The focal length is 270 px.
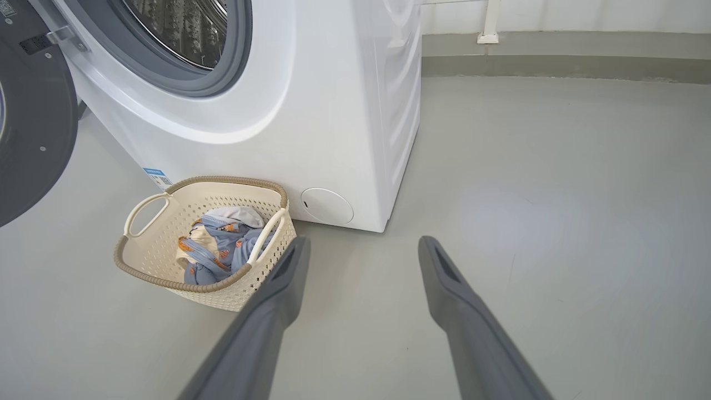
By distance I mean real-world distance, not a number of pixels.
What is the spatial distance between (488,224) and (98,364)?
72.7cm

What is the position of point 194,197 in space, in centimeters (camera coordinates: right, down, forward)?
(-32.7, -0.2, 55.8)

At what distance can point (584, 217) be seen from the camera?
495 millimetres

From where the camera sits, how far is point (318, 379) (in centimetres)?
38.0

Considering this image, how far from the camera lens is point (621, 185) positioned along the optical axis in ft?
1.745

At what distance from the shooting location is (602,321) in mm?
372

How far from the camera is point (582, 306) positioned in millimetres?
392

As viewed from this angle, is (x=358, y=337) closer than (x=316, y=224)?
Yes

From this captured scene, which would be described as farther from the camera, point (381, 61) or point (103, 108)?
point (103, 108)

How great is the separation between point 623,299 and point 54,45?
3.040ft

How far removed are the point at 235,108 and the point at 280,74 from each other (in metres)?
0.118

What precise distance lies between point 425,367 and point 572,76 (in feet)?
3.209

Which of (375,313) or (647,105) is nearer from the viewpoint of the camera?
(375,313)

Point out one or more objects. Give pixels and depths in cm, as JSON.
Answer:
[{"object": "steel drum", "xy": [178, 28], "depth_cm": 47.4}]

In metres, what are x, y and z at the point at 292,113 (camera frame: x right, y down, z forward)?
(-0.085, -0.115, 0.373)

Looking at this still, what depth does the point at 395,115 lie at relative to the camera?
18.51 inches

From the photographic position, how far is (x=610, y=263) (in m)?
0.429

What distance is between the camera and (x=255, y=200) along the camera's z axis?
53.4 centimetres
